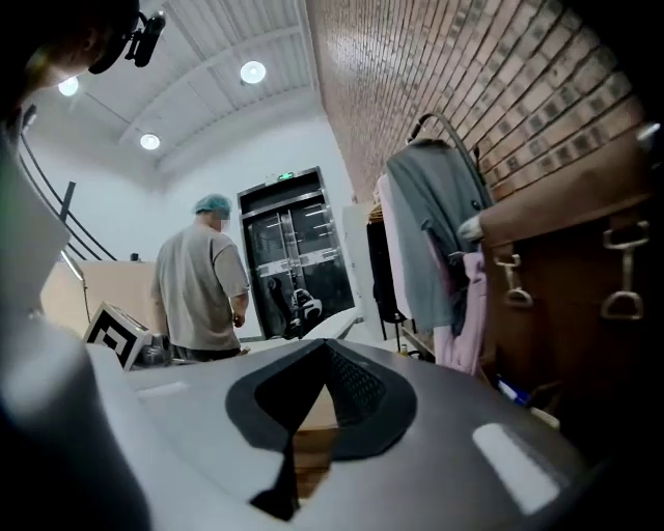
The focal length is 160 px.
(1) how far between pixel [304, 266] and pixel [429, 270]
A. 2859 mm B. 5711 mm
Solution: A
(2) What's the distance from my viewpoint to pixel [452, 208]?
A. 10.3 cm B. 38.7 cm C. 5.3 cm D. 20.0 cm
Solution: B
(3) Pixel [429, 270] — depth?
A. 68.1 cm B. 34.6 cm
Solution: B
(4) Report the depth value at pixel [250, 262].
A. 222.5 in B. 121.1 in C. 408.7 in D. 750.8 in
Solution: B
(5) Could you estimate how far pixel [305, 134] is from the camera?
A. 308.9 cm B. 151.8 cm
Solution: A
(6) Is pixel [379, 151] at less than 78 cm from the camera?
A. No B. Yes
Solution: A
